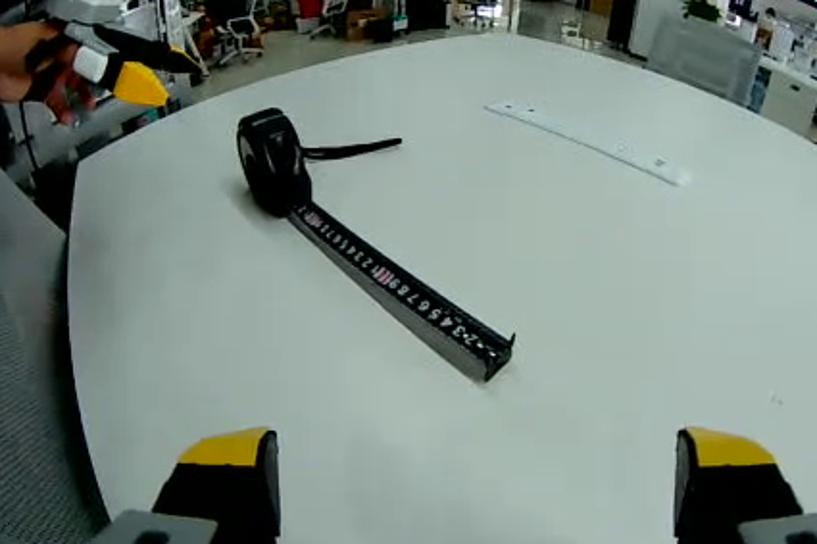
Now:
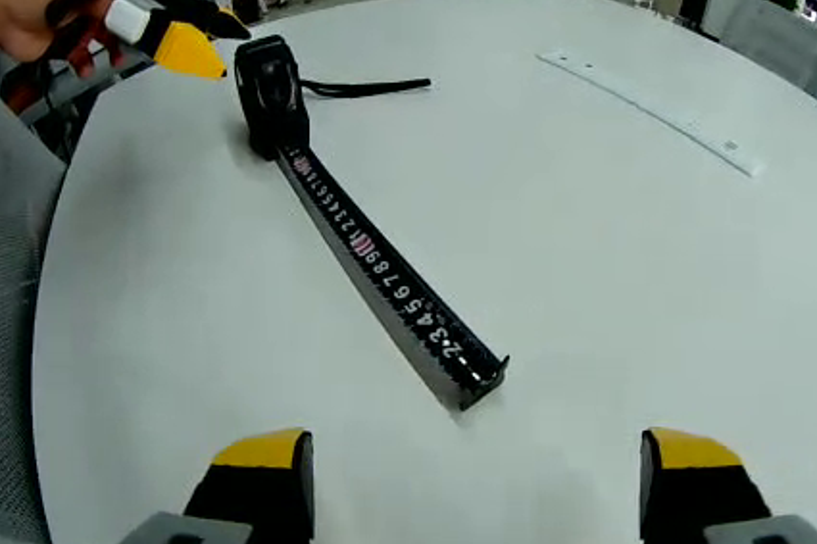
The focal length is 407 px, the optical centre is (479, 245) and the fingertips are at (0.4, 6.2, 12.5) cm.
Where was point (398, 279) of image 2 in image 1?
[419, 297]
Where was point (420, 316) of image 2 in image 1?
[442, 319]
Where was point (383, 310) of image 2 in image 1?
[414, 322]
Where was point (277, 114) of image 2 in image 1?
[285, 177]
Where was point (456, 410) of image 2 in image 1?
[481, 397]
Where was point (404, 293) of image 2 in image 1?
[426, 306]
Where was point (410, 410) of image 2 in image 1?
[439, 411]
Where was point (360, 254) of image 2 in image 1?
[383, 283]
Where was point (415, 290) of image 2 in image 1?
[434, 302]
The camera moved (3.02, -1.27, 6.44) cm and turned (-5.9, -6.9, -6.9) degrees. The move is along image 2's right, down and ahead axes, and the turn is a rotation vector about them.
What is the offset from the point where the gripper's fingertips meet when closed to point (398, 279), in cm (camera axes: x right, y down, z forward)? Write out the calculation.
Match in image 1: (419, 297)
Lens distortion: small
Corrected for the turn = (419, 297) rotated by (5.9, 6.9, 6.9) degrees = (465, 250)
Disparity in x = 465 - 398 = 67 px
Pixels from centre = 465 - 479 = -14 px
Depth = (focal length * move right - pixels from centre * move ahead) / disparity = (407 * 3.02 - (-14) * 6.44) / 67 = (1229.14 - (-90.16)) / 67 = 1319.3 / 67 = 19.7 cm
Right of the camera = (x - centre x) * depth / focal length = (398 - 479) * 19.7 / 407 = -3.9 cm
Down from the camera = (y - centre y) * depth / focal length = (279 - 245) * 19.7 / 407 = 1.6 cm
From the fingertips = (right, down, depth) - fingertips = (-3.9, 1.6, 19.7) - (0.4, 6.2, 12.5) = (-4.3, -4.6, 7.2) cm
Would the fingertips close on that exact spot? no
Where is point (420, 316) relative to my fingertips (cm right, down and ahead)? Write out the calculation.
Match in image 1: (442, 319)
Lens distortion: small
Corrected for the turn = (442, 319) rotated by (5.9, 6.9, 6.9) degrees = (485, 274)
Disparity in x = 485 - 420 = 65 px
Pixels from centre = 485 - 479 = 6 px
Depth = (focal length * move right - pixels from centre * move ahead) / disparity = (407 * 3.02 - 6 * 6.44) / 65 = (1229.14 - 38.64) / 65 = 1190.5 / 65 = 18.3 cm
Right of the camera = (x - centre x) * depth / focal length = (420 - 479) * 18.3 / 407 = -2.7 cm
Down from the camera = (y - centre y) * depth / focal length = (316 - 245) * 18.3 / 407 = 3.2 cm
From the fingertips = (right, down, depth) - fingertips = (-2.7, 3.2, 18.3) - (0.4, 6.2, 12.5) = (-3.1, -3.0, 5.8) cm
Would the fingertips close on that exact spot? no
